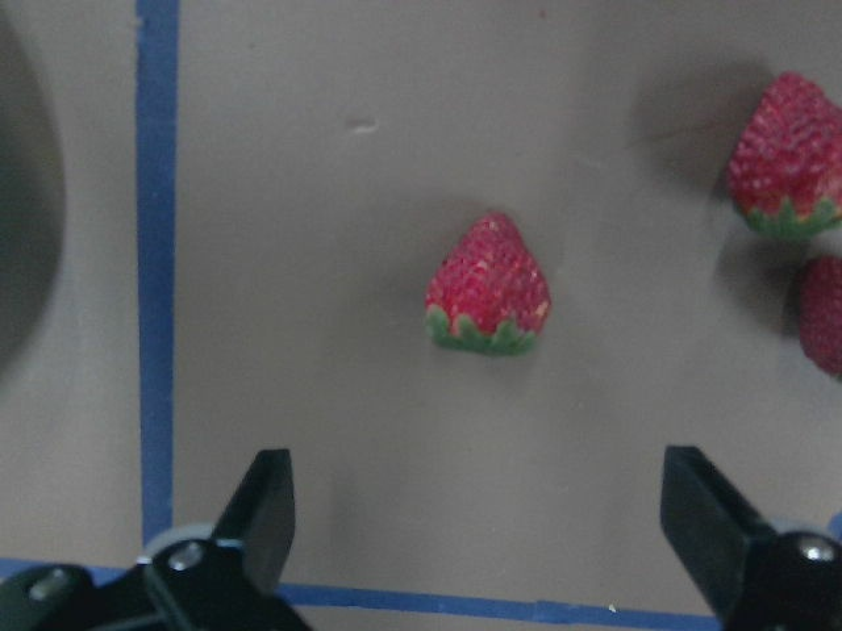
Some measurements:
Q1. Would you mind estimating how wide the strawberry at (487,303) is in millimetres?
A1. Around 29 millimeters.

